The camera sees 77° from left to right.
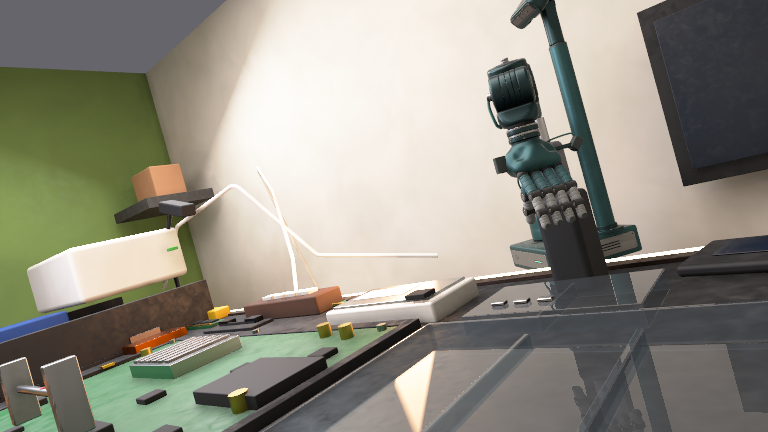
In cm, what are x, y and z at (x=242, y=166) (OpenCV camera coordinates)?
(-96.3, -33.7, 329.0)

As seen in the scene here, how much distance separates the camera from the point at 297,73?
2805 mm

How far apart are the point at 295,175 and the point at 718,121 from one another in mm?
2161

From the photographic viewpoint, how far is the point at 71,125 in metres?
3.37

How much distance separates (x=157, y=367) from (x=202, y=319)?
1044 mm

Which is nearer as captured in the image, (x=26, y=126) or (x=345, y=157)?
(x=345, y=157)

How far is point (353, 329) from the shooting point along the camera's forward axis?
1.24 metres

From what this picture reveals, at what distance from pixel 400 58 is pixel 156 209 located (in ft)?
6.40

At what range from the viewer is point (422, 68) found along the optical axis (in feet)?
7.50

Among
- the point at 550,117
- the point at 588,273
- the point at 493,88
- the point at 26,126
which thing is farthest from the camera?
the point at 26,126

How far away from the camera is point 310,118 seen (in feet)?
9.21

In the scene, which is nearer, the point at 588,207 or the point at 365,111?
the point at 588,207

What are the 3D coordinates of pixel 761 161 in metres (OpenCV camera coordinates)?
(1.153, -0.166, 1.476)

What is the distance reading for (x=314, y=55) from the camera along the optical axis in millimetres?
2697

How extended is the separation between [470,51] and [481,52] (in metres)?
0.05

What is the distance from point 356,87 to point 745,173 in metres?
1.74

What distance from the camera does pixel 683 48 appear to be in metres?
1.54

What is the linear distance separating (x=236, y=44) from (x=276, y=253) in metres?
1.38

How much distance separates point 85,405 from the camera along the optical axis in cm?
81.9

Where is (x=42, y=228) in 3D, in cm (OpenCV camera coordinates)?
(-220.7, 8.1, 312.3)

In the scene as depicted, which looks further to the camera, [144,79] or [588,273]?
[144,79]

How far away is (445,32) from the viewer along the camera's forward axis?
2180 mm

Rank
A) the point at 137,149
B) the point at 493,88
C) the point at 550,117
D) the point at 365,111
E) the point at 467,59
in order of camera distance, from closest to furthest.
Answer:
the point at 493,88, the point at 550,117, the point at 467,59, the point at 365,111, the point at 137,149
